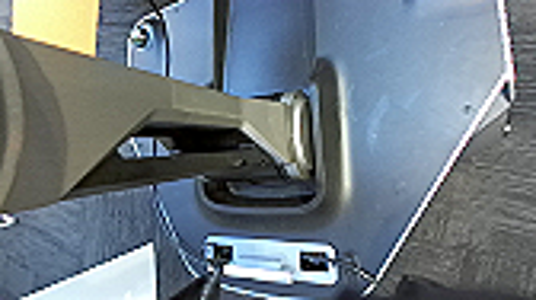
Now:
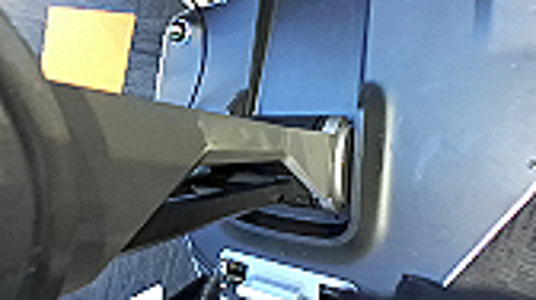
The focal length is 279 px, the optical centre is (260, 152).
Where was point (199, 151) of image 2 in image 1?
moved
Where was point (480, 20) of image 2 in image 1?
out of view
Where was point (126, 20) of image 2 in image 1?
out of view
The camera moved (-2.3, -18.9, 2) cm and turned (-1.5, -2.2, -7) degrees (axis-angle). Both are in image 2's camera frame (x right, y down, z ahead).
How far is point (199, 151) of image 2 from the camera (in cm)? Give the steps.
Same point in image 1: it moved, so can't triangulate
Estimated depth: about 16.1 cm
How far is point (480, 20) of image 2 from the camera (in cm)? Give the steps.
Same point in image 1: out of view, so can't triangulate
Estimated depth: about 34.8 cm
